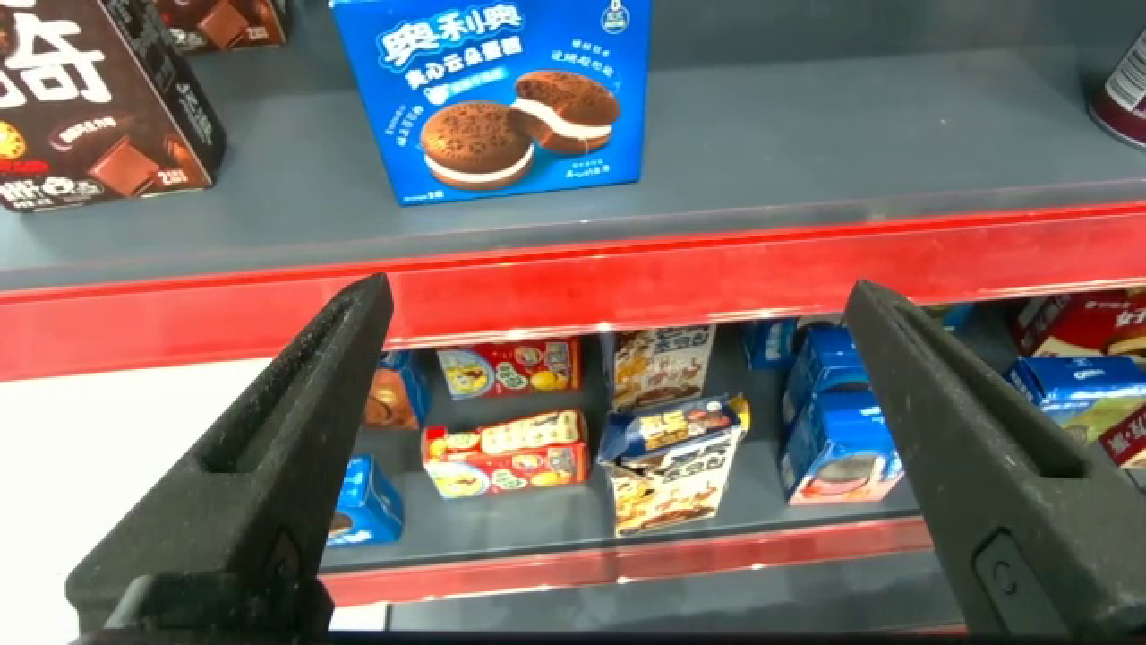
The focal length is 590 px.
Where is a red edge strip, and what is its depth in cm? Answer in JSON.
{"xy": [108, 314], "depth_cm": 24.3}
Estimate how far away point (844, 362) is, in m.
0.53
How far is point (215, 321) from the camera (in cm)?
24.9
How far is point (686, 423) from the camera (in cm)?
48.2
